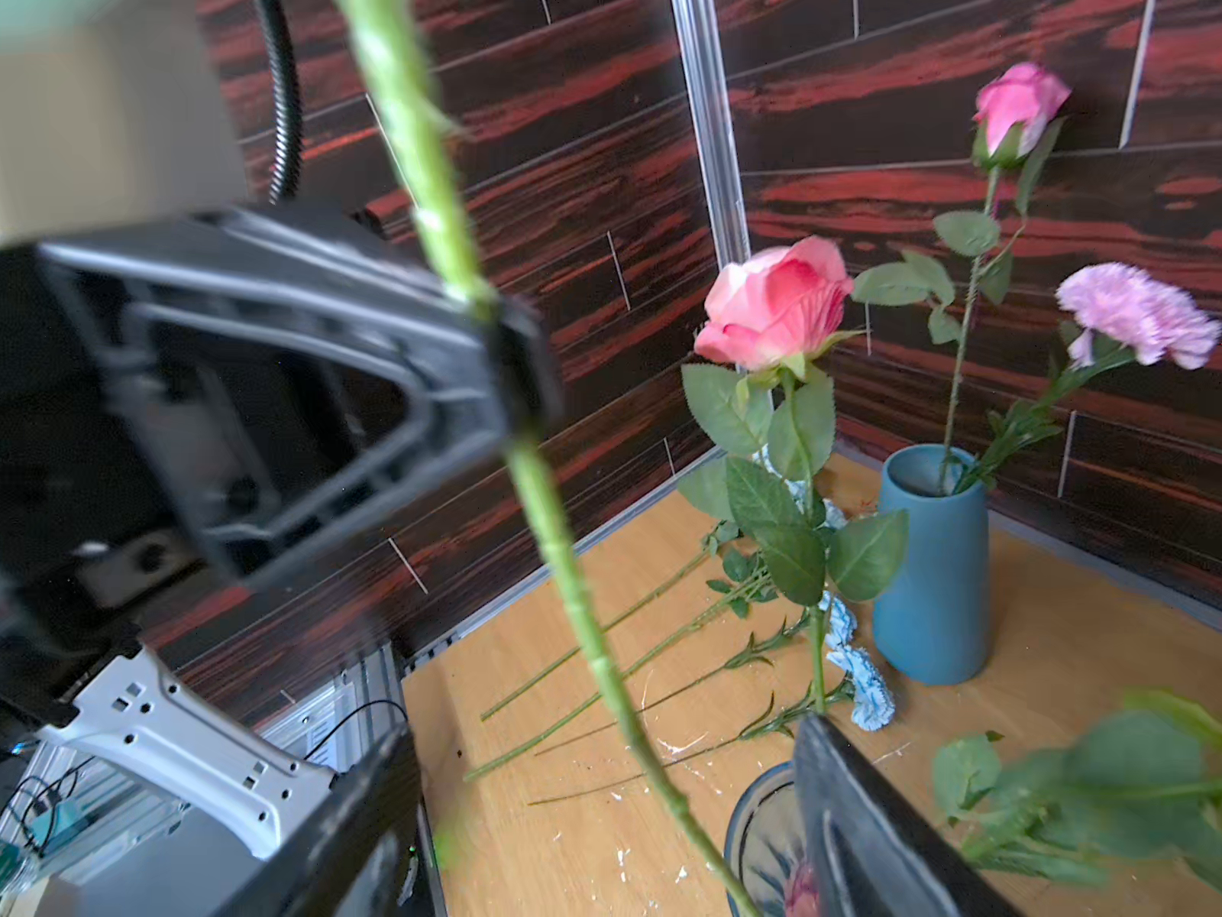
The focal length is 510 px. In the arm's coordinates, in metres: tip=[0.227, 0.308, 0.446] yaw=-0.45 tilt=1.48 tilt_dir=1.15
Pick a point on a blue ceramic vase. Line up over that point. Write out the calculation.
Blue ceramic vase: pixel (933, 564)
Spot straight below the gripper: below the image
Gap right in the image ≈ 0.207 m
Gap up in the image ≈ 0.272 m
Image right, in the arm's axes = (cos(yaw), sin(yaw)) = (cos(-0.45), sin(-0.45)) = (0.900, -0.435)
Image up, in the arm's axes = (-sin(yaw), cos(yaw)) = (0.435, 0.900)
Move = gap right × image right + gap up × image up = 0.207 × (0.900, -0.435) + 0.272 × (0.435, 0.900) = (0.305, 0.155) m
New position = tip + move = (0.227, 0.308) + (0.305, 0.155) = (0.532, 0.463) m
Length of the move = √(0.305² + 0.155²) = 0.342 m
Already lined up (within 0.02 m)? 0.342 ≥ 0.02, so no
